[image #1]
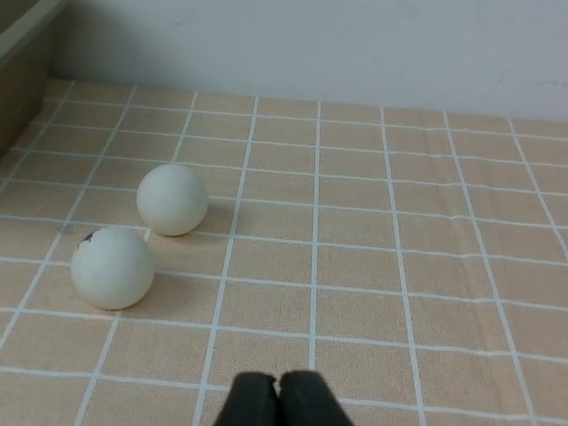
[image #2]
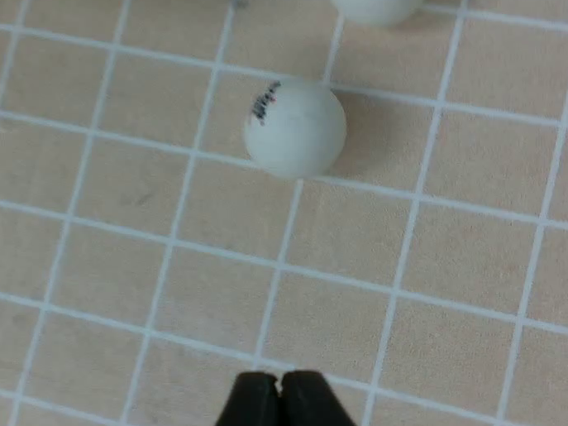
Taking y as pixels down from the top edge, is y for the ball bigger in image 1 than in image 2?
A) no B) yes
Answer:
B) yes
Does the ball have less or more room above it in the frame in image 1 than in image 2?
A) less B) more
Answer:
B) more
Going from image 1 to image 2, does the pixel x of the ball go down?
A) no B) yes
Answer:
A) no
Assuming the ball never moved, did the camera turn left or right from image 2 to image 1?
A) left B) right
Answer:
B) right
